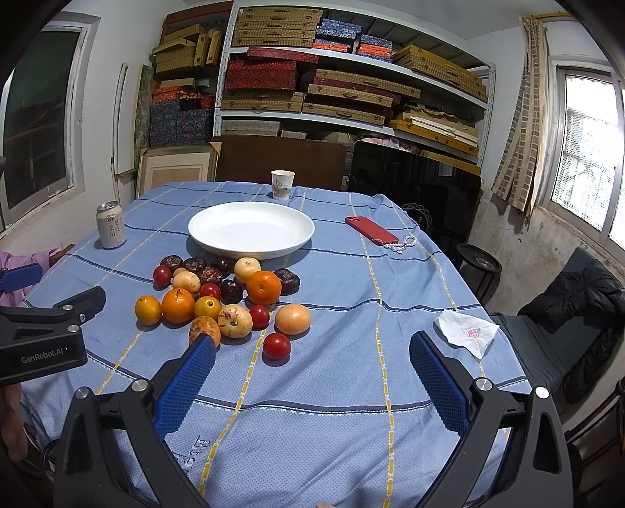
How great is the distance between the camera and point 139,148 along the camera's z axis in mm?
1274

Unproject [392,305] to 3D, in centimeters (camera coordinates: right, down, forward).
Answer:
(12.2, 6.0, 35.6)

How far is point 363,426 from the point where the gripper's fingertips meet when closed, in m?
0.138

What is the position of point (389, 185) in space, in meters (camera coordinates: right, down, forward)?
(0.481, -0.517, 1.420)

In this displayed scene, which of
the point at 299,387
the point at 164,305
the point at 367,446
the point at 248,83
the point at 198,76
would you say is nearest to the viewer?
the point at 367,446

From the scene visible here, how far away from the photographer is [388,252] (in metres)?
0.510

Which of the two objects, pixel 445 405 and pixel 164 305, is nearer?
pixel 445 405

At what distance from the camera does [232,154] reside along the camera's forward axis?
1379mm

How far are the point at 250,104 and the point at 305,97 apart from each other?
353 millimetres

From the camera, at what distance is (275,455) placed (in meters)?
0.154

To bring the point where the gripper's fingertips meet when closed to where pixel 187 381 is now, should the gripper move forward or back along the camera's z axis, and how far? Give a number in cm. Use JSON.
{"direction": "back", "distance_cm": 5.2}

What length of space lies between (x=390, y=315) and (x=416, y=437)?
0.186m

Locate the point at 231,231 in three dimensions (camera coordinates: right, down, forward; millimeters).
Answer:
(-172, -73, 481)

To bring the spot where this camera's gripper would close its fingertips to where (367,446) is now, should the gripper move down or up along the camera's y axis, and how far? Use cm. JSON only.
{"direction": "down", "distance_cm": 12.6}

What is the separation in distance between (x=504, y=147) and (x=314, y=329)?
1.842 m

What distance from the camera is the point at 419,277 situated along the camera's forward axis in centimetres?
43.3

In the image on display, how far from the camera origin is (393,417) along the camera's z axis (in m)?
0.198

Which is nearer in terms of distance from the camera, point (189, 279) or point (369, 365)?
point (369, 365)

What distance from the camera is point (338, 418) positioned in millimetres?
195

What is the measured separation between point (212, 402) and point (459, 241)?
1880 millimetres

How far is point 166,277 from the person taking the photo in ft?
1.023

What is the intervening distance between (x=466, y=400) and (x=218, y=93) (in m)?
1.757

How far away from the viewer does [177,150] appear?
1.297m

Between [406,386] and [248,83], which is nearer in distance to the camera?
[406,386]

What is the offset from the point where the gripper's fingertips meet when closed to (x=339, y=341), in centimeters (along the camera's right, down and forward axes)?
(2.9, 5.3, 14.9)

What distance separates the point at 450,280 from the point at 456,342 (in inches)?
6.49

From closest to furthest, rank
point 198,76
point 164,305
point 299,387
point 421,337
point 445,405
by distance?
point 445,405
point 421,337
point 299,387
point 164,305
point 198,76
